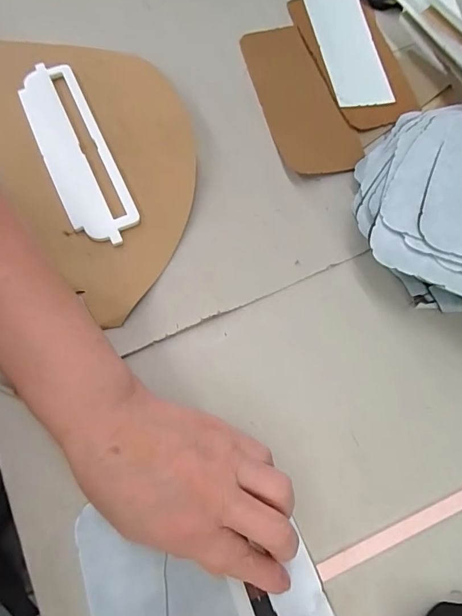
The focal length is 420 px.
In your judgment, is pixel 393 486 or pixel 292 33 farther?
pixel 292 33

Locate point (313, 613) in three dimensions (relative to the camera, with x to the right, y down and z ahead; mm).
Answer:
(49, 182, 252)

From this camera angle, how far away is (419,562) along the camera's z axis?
10.40 inches

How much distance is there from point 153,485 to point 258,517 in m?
0.058

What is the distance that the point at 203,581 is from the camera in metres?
0.254

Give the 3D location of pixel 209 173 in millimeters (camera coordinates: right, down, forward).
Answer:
(-19, -115, 360)

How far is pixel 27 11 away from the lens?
1.587 ft

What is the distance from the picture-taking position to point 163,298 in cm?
31.4

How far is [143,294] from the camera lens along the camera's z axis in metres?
0.310

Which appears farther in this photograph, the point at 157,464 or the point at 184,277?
the point at 184,277

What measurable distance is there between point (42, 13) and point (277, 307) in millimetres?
462

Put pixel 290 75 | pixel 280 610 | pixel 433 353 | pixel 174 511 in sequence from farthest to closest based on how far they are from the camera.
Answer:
1. pixel 290 75
2. pixel 433 353
3. pixel 280 610
4. pixel 174 511

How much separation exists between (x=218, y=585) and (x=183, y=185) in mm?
288

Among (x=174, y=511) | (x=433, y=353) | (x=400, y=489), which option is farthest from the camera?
(x=433, y=353)

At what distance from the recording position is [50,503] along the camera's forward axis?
0.267 meters

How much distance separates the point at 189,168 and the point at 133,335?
0.153 m

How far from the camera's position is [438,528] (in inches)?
10.65

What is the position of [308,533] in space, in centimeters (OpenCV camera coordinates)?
(4.9, 14.4, 26.9)

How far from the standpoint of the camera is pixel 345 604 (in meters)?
0.255

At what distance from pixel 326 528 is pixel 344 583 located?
31mm

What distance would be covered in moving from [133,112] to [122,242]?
0.428 feet

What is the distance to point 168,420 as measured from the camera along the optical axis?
9.55 inches

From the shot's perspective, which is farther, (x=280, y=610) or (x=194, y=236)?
(x=194, y=236)
